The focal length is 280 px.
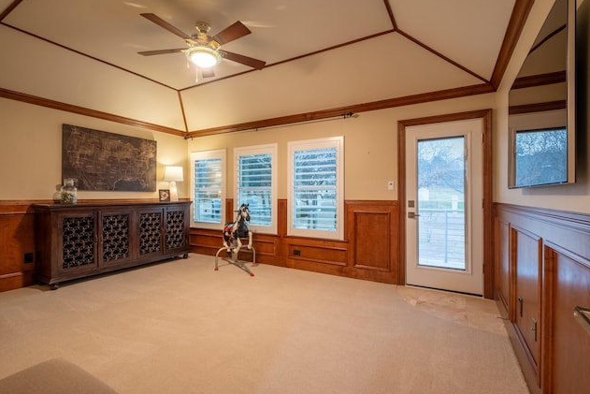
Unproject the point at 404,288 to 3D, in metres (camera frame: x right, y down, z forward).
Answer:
(1.39, 1.17, 3.51)

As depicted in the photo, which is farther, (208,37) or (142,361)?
(208,37)

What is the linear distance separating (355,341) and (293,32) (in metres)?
3.09

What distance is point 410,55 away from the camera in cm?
314

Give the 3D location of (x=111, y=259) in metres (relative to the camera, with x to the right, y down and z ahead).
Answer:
(-2.65, 0.90, 3.97)

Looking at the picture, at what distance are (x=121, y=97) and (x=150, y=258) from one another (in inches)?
100

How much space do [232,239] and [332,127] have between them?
235cm

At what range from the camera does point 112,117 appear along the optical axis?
4.41 meters

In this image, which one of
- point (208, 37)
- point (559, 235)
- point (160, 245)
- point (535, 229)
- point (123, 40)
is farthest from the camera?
point (160, 245)

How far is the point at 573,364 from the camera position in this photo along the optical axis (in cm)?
116

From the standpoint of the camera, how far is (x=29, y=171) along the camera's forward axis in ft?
11.8

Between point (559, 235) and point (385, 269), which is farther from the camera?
point (385, 269)

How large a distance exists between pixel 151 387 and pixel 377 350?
1562 millimetres

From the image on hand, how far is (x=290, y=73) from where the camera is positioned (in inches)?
148

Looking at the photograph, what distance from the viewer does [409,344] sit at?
219 cm

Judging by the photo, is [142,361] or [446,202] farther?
[446,202]

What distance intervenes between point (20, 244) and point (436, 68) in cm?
555

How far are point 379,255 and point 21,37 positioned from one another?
490 cm

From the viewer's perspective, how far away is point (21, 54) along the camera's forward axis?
3133 mm

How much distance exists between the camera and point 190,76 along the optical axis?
13.5 feet

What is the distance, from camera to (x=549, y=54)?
1325 millimetres

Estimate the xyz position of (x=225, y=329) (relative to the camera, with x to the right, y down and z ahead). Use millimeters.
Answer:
(-605, 1160, 2408)

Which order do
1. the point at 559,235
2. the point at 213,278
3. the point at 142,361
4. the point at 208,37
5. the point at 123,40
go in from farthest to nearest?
1. the point at 213,278
2. the point at 123,40
3. the point at 208,37
4. the point at 142,361
5. the point at 559,235
